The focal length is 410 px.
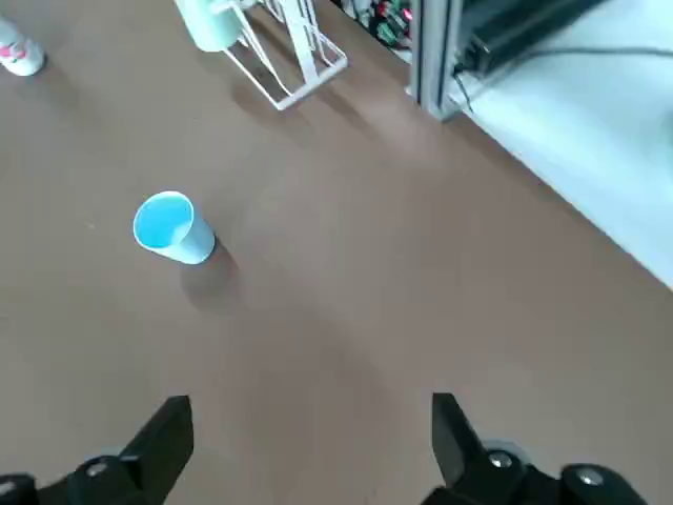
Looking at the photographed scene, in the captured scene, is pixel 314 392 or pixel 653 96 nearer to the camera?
pixel 314 392

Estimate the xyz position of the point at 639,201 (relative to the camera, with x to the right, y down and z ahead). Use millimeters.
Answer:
(357, -63, 477)

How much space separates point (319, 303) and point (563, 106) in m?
0.415

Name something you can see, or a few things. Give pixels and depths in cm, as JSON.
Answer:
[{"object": "cup", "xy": [174, 227], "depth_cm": 53.2}]

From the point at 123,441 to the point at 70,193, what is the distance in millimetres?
378

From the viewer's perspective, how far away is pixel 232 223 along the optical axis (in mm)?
556

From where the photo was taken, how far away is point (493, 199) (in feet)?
1.673

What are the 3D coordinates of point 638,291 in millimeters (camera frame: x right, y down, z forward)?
(332, 41, 445)

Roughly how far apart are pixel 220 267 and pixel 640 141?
21.88 inches

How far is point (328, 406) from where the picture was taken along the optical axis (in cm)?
45.4

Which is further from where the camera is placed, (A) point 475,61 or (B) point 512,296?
(A) point 475,61

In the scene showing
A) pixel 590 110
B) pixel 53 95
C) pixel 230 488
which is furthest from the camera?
pixel 53 95

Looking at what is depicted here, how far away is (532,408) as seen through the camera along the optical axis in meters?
0.423

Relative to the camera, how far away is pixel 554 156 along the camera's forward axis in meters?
0.516

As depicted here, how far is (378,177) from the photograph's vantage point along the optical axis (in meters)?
0.546

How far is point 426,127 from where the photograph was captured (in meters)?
0.561

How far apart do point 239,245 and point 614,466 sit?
48.0cm

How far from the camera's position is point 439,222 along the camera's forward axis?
1.675 ft
